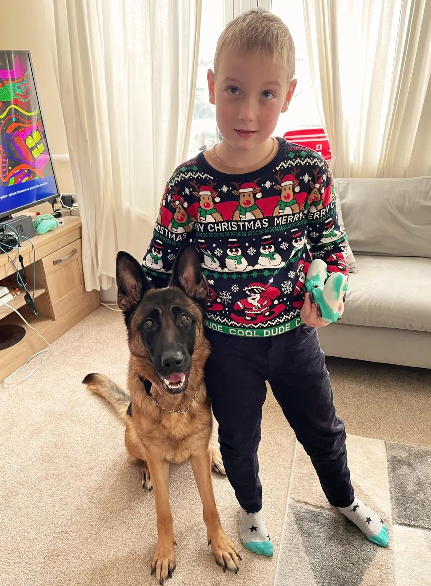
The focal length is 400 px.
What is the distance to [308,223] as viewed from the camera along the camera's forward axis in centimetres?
111

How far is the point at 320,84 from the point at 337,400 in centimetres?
187

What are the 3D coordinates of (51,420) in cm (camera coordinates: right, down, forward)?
(-82, 64, 202)

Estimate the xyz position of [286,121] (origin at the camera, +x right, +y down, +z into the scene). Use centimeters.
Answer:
(51, -122, 288)

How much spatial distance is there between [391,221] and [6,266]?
227 cm

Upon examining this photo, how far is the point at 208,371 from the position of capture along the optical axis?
1.19 metres

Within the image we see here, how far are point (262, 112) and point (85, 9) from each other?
2.10 metres

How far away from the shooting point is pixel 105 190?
280cm

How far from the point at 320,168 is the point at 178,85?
174 cm

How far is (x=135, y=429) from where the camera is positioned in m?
1.33

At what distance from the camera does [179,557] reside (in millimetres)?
1371

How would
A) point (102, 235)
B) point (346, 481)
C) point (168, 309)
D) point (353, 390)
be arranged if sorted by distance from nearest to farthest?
point (168, 309), point (346, 481), point (353, 390), point (102, 235)

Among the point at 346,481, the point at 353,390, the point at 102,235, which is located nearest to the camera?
the point at 346,481

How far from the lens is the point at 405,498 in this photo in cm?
154

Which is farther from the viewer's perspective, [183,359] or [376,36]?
[376,36]

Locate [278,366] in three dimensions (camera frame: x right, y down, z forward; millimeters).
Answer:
(173, 200, 1106)

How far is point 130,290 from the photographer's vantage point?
114cm

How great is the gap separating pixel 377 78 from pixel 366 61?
0.13 metres

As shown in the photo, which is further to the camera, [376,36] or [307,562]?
[376,36]

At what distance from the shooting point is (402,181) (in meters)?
2.47

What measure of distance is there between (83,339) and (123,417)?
1.02 metres

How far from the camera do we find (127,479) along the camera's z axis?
1674 millimetres
